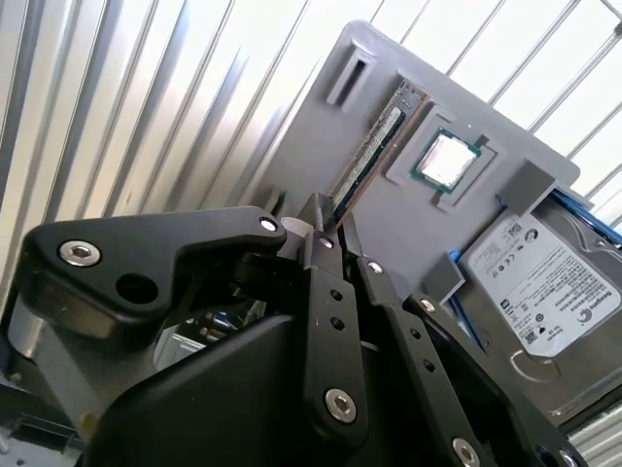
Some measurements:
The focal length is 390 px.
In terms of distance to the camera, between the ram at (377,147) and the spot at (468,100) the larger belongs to the spot at (468,100).
